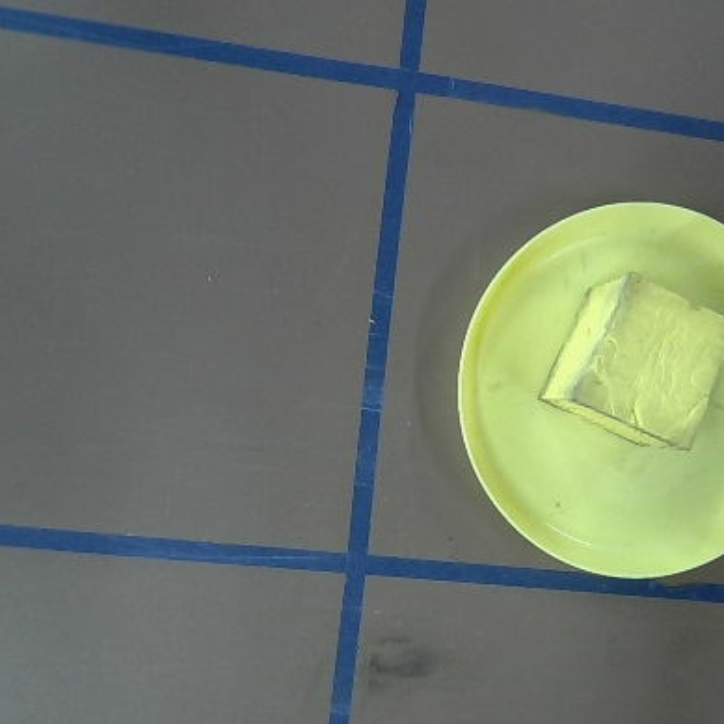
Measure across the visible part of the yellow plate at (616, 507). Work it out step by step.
Real size ≈ 18.4 cm
Opposite edges: (637, 203), (637, 576)
Apparent size = 576 − 203 = 373 px
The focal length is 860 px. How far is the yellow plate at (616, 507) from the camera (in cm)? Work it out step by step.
Distance = focal length × real size ÷ apparent size = 860 × 18.4 ÷ 373 = 42.4 cm
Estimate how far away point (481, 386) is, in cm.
42.6
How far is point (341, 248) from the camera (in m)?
0.416
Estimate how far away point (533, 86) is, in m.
0.426
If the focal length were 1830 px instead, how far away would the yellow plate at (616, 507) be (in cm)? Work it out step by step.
Distance = focal length × real size ÷ apparent size = 1830 × 18.4 ÷ 373 = 90.3 cm
